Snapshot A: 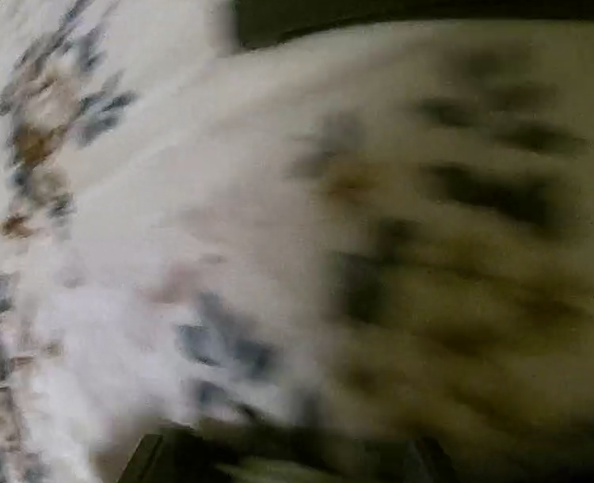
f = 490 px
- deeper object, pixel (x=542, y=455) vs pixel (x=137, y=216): Pixel (x=137, y=216).
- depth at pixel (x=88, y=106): 381 mm.
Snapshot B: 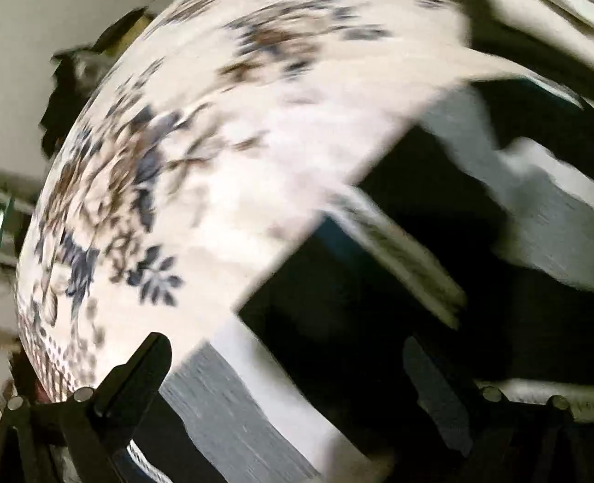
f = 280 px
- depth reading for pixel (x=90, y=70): 866 mm.
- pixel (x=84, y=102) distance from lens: 926 mm.
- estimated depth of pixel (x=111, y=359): 277 mm.
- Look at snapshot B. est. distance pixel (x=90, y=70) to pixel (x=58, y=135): 351 mm.
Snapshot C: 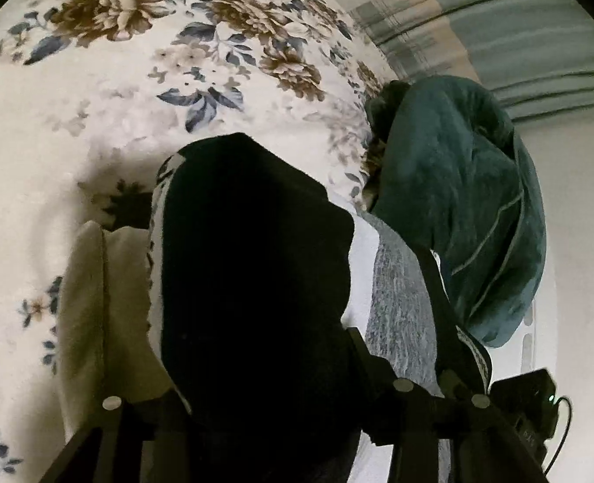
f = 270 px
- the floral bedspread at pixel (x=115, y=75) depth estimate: 193 mm.
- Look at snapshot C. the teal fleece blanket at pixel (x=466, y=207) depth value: 466 mm.
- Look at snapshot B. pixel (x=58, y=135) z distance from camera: 936 mm.
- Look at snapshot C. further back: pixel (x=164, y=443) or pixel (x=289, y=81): Pixel (x=289, y=81).
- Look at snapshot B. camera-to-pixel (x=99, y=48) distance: 924 mm.
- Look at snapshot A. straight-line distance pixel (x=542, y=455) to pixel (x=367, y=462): 89 mm.
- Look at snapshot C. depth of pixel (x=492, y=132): 580 mm.
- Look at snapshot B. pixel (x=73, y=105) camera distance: 892 mm.
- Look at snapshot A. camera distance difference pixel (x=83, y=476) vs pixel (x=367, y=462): 181 mm.
